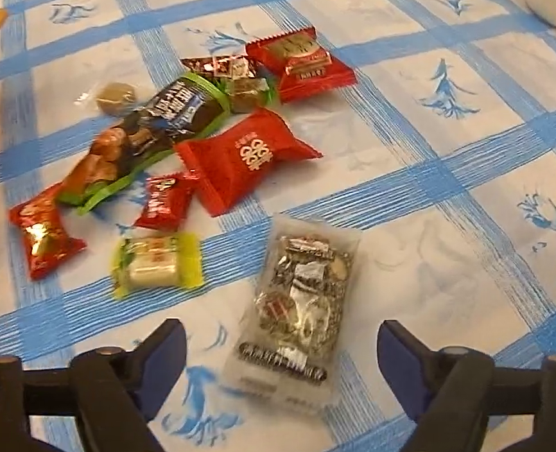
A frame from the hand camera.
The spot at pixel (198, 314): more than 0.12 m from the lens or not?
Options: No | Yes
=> Yes
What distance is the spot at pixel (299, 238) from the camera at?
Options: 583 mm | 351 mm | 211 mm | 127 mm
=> 211 mm
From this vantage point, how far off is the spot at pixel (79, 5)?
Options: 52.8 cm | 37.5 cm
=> 37.5 cm
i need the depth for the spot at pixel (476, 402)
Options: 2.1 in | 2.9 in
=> 2.9 in
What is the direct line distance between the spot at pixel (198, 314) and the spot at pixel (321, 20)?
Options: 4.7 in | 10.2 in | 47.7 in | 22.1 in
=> 10.2 in
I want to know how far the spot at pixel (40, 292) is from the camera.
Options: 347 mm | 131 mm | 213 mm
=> 213 mm
